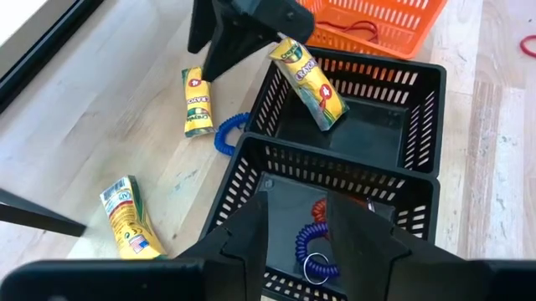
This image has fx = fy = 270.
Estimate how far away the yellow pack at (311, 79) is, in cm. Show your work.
Actual size: about 3.1 cm
Opposite edges: (295, 91), (323, 72)
Size in pixels = sqrt((323 - 295)^2 + (91 - 72)^2) = 34 px
Depth = focal length * actual size / size in pixels = 270 * 3.1 / 34 = 24.6 cm
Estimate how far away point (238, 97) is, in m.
0.32
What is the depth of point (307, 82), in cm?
25.3
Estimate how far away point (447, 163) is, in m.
0.26
